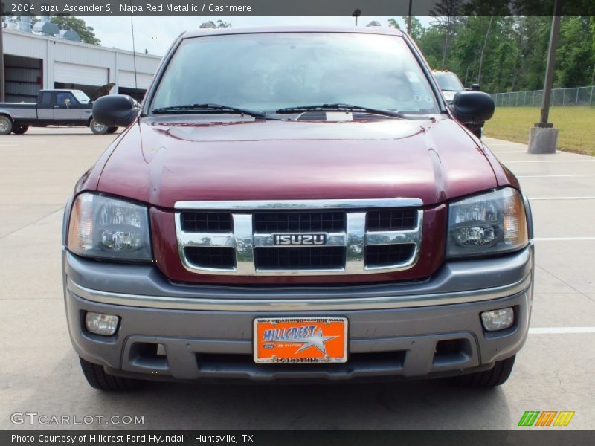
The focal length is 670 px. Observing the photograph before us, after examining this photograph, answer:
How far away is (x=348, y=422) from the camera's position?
2809 millimetres

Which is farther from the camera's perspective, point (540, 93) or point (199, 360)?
point (540, 93)

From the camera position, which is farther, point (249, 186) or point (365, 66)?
point (365, 66)

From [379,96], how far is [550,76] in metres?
12.4

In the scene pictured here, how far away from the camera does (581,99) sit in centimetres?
4669

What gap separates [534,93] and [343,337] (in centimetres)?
5767

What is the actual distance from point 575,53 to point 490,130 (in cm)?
4310

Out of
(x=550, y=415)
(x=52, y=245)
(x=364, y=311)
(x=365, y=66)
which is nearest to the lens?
(x=364, y=311)

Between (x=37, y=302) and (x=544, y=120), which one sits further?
(x=544, y=120)

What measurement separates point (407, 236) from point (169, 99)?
1.79 m

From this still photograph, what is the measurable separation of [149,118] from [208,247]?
4.19ft

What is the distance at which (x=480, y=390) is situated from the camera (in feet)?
10.2

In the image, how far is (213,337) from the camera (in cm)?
238

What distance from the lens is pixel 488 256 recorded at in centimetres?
255

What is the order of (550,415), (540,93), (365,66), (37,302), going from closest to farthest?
1. (550,415)
2. (365,66)
3. (37,302)
4. (540,93)

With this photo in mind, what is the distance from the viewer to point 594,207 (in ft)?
25.8

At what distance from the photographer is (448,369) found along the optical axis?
250 centimetres

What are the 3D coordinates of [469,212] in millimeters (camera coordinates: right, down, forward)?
(660, -41, 2555)

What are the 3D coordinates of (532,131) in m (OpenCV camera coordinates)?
(5.10, -1.97, 14.45)

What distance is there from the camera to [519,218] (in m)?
2.65

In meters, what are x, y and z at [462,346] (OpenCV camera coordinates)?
(0.62, 0.47, 2.52)

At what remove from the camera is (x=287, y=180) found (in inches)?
97.8

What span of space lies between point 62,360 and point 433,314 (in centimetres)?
209
